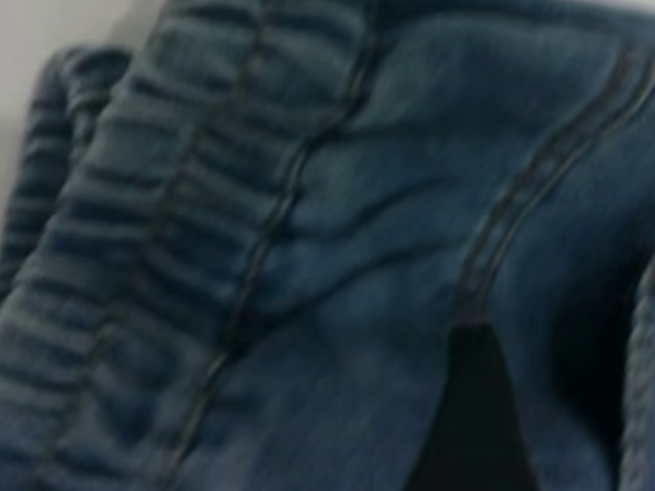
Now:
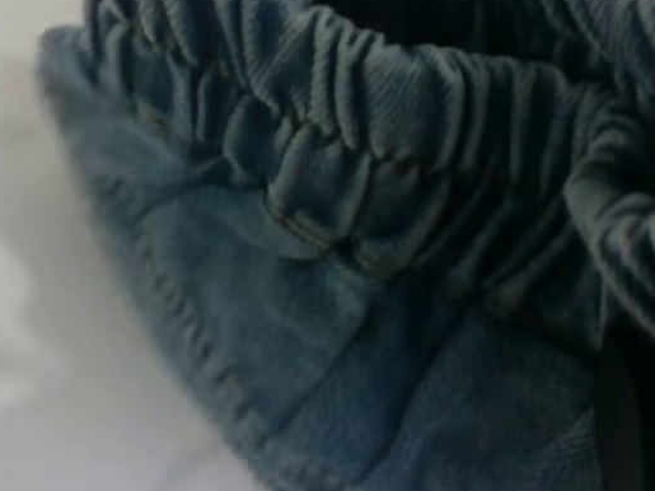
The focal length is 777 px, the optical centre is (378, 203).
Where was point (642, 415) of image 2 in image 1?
on the gripper
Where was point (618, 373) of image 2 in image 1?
on the gripper
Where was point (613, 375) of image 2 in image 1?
on the gripper
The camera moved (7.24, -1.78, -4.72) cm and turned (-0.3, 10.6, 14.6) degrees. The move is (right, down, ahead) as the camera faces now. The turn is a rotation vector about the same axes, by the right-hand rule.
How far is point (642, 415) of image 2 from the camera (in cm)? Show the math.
Match in image 1: it moves with the camera, so can't triangulate
Depth by eye ≈ 9.9 cm
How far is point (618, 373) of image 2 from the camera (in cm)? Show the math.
Match in image 1: it moves with the camera, so can't triangulate
Depth by eye ≈ 11.4 cm
